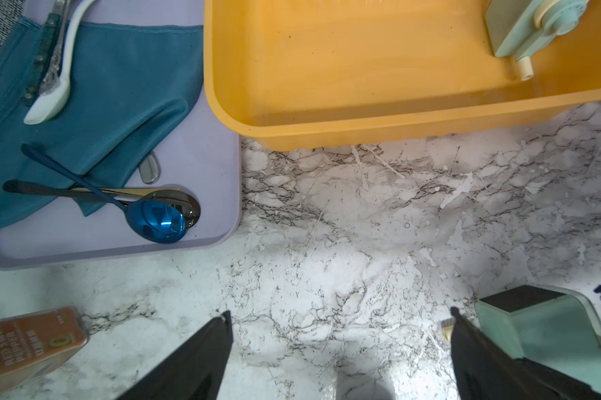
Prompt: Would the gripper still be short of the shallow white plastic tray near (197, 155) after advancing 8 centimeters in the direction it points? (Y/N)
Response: Y.

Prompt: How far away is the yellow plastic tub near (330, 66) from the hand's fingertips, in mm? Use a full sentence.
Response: The distance from the fingertips to the yellow plastic tub near (330, 66) is 250 millimeters.

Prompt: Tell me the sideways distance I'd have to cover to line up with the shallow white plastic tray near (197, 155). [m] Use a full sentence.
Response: I need to move sideways to line up with the shallow white plastic tray near (197, 155), and the move is 0.147 meters to the left.

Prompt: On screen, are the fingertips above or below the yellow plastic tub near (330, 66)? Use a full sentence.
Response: The fingertips appear below the yellow plastic tub near (330, 66) in the shot.

